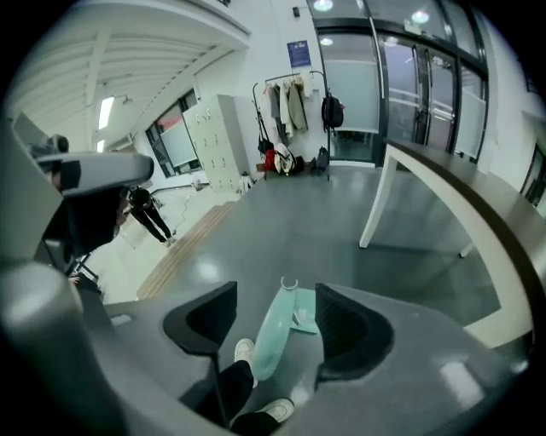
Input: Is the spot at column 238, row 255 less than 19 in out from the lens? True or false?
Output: False.
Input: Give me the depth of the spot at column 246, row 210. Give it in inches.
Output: Its depth is about 60.1 in.
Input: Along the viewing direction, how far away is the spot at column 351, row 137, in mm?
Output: Roughly 1879 mm from the viewpoint.
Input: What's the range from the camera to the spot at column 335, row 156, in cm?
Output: Somewhere near 219.0 cm.
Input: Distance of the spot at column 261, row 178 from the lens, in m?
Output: Looks like 2.238 m.
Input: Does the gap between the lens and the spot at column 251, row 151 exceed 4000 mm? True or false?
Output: False.
